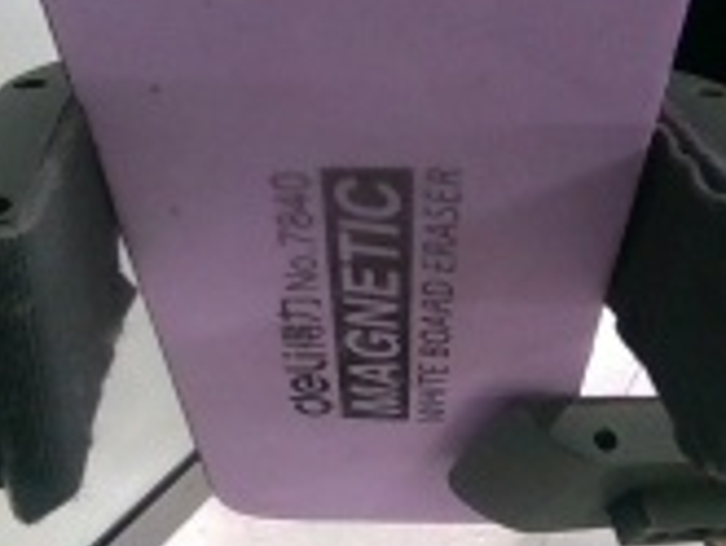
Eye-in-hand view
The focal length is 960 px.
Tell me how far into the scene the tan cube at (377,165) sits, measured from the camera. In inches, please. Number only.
not visible
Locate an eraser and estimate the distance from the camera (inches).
(367,116), 3.6 inches
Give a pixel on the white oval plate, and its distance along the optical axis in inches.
white oval plate not visible
